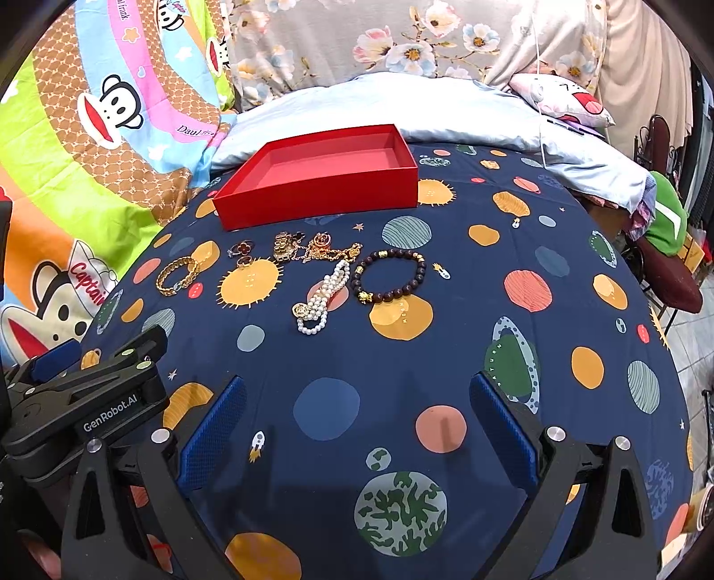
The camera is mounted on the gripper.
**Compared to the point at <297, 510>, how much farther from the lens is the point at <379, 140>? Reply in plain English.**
From the viewpoint, the point at <379, 140> is farther than the point at <297, 510> by approximately 32.1 cm.

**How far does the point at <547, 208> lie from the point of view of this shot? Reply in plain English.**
The point at <547, 208> has a depth from the camera of 29.0 cm.

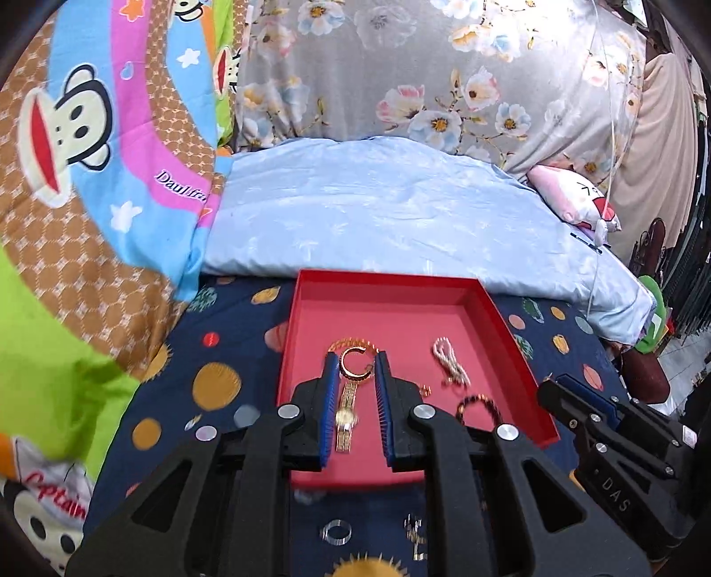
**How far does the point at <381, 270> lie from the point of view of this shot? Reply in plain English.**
The point at <381, 270> has a depth from the camera of 36.5 cm.

